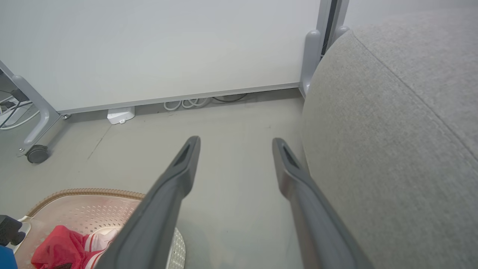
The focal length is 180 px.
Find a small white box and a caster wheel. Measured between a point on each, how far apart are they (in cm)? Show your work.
Small white box: at (120, 114), depth ≈ 69.3 cm
Caster wheel: at (37, 154), depth ≈ 58.8 cm
Difference in the image plane ≈ 27.5 cm
Depth difference = 69.3 - 58.8 = 10.5 cm
Distance = √(difference in the image plane² + depth difference²) = √(27.5² + 10.5²) = 29.4 cm
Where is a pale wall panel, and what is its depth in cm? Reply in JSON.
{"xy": [168, 48], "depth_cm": 52.0}
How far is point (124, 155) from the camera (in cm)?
58.6
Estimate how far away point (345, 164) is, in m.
0.20
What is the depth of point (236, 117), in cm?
65.2
